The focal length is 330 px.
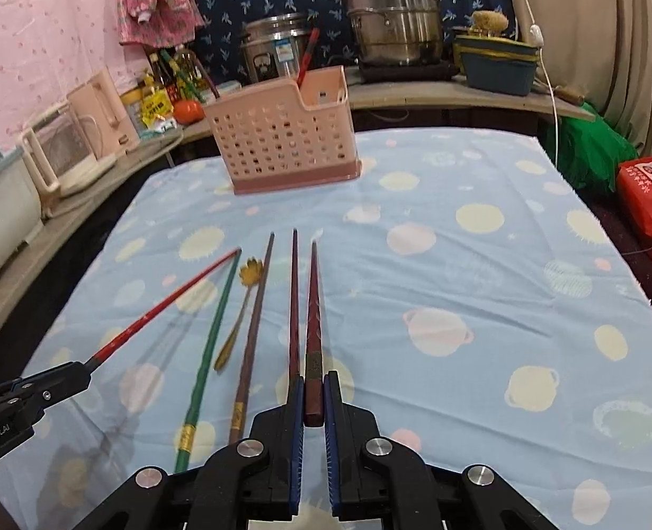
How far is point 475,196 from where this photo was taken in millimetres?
347

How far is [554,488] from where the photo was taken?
0.392ft

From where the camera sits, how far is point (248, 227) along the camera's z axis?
384 millimetres

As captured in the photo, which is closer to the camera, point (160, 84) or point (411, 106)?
point (411, 106)

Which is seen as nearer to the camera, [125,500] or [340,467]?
[125,500]

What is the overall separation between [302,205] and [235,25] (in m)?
1.15

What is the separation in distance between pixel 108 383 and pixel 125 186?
21.81 inches

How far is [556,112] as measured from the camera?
0.57m

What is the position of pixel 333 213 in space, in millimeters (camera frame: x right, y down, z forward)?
(9, -57, 366)

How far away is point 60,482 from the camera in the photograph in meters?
0.16

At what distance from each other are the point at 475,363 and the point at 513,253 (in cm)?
12.6

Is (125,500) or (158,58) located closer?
(125,500)

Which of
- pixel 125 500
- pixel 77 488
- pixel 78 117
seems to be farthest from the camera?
pixel 78 117

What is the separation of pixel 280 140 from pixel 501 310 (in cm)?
32.3

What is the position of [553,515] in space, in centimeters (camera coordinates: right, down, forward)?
(13.0, 13.3, 10.7)

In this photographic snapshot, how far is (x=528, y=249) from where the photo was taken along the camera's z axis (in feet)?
0.87

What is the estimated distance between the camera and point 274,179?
44.1 centimetres

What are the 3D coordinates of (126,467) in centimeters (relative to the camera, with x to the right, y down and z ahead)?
(-14.9, 14.5, 17.5)

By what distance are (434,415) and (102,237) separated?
2.601ft

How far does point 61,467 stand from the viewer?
0.567 ft

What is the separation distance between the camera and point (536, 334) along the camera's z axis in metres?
0.20

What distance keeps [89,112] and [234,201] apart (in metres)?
0.57

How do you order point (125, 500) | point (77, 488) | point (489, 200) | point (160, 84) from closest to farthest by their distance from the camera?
point (125, 500), point (77, 488), point (489, 200), point (160, 84)
